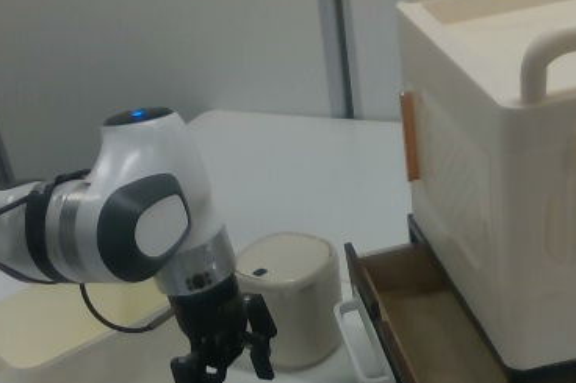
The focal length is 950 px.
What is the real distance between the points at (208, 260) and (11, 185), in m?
0.198
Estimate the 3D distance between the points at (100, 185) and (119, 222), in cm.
4.2
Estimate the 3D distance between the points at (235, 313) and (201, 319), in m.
0.037
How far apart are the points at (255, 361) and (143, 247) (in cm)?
28.7
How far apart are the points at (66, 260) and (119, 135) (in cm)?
12.3
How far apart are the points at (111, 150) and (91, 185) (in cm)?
4.0
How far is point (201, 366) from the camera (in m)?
1.017
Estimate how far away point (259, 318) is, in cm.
106.5
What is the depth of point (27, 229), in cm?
85.6
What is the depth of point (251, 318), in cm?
107.2
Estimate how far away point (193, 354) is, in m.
0.985
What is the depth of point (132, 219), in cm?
82.3
